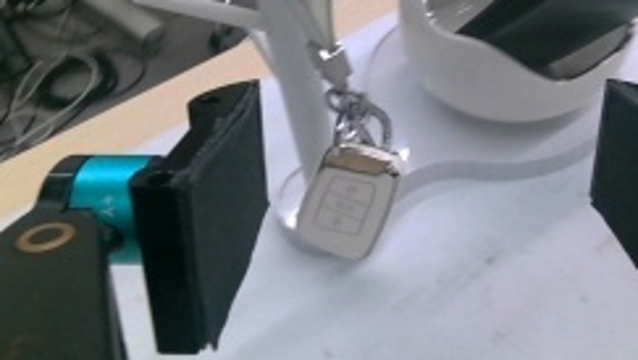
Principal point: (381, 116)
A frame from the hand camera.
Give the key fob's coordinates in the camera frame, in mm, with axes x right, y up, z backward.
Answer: (-16, -44, -269)
